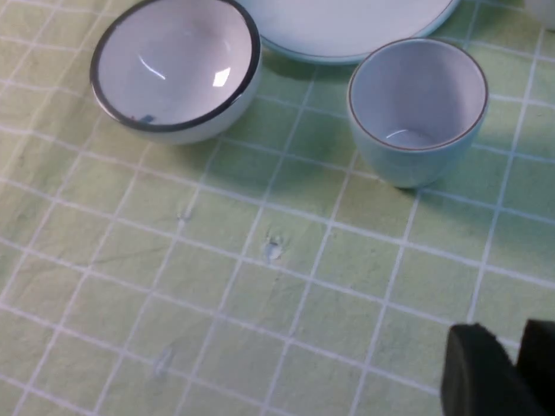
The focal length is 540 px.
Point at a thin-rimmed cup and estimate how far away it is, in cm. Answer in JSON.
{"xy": [417, 87], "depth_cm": 32.6}
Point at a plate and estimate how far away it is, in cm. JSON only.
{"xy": [322, 31], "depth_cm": 39.6}
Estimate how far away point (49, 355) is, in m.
0.340
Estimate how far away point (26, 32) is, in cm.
44.7
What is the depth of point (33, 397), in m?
0.331
